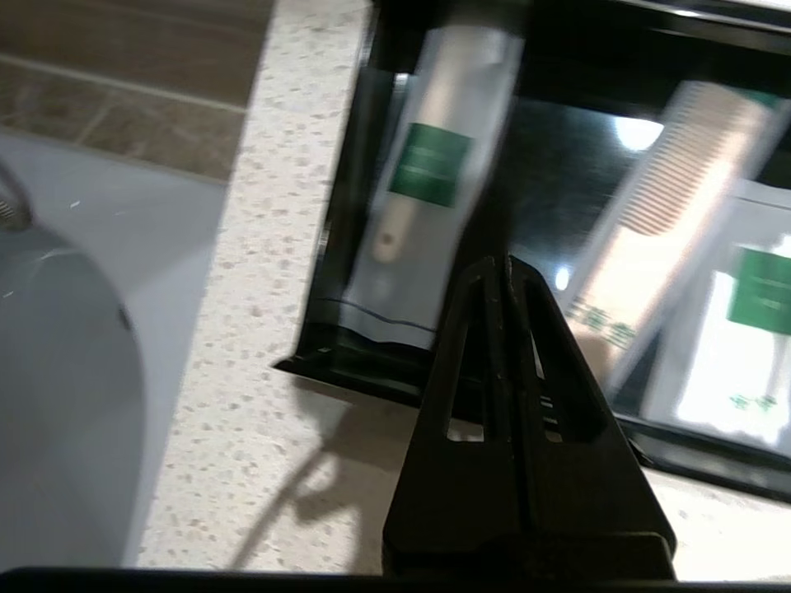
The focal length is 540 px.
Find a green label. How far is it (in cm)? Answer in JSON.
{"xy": [776, 329], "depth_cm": 19.8}
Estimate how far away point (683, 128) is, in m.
0.201
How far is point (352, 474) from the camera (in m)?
0.235
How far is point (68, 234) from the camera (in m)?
0.511
